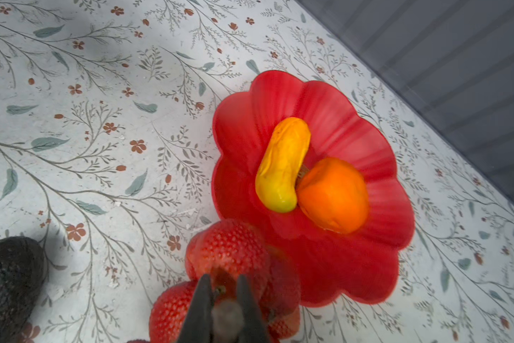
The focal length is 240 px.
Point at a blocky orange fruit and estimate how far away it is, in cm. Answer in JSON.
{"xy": [333, 195], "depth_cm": 24.4}
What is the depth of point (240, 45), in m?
0.38
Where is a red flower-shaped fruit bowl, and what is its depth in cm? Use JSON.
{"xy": [320, 99], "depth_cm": 32.9}
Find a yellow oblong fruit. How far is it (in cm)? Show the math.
Pixel: (283, 162)
Endpoints: (271, 210), (292, 117)
Apparent size = sqrt((292 - 271)^2 + (210 - 117)^2) = 95 px
Real size ≈ 11.1 cm
Depth = focal length * real size / apparent size = 240 * 11.1 / 95 = 28.0 cm
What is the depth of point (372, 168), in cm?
31.6
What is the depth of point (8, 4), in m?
0.28
